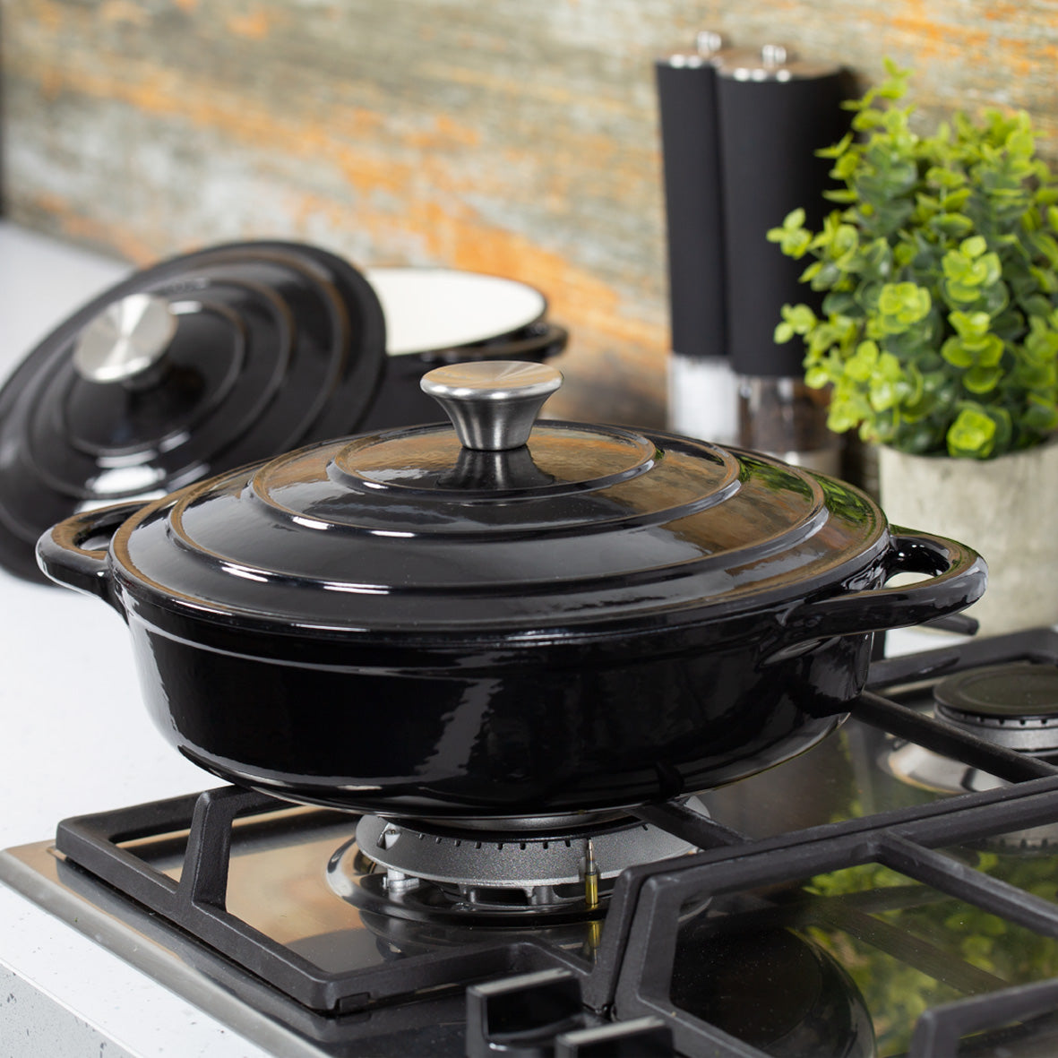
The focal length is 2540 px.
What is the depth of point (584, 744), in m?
0.842
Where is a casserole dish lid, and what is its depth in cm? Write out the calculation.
Location: (494, 526)
Endpoints: (113, 537), (881, 515)
Apparent size = √((881 - 113)² + (537 - 515)²) = 768 px
Real size ≈ 26.4 cm
Depth = focal length × real size / apparent size = 2540 × 26.4 / 768 = 87.3 cm
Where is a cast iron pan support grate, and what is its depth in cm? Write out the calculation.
Location: (237, 934)
Endpoints: (59, 824), (576, 968)
Apparent size = √((576 - 59)² + (968 - 824)²) = 537 px
Real size ≈ 19.6 cm
Depth = focal length × real size / apparent size = 2540 × 19.6 / 537 = 92.7 cm
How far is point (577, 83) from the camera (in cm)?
171.2
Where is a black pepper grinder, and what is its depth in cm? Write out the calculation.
Location: (757, 267)
Endpoints: (772, 45), (782, 457)
Apparent size = √((782 - 772)² + (457 - 45)²) = 412 px
Real size ≈ 23.0 cm
Depth = focal length × real size / apparent size = 2540 × 23.0 / 412 = 141.8 cm
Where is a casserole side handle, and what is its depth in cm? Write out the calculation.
Location: (900, 600)
Endpoints: (793, 630), (983, 560)
Apparent size = √((983 - 793)² + (630 - 560)²) = 202 px
Real size ≈ 6.9 cm
Depth = focal length × real size / apparent size = 2540 × 6.9 / 202 = 86.8 cm
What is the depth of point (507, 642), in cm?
81.5
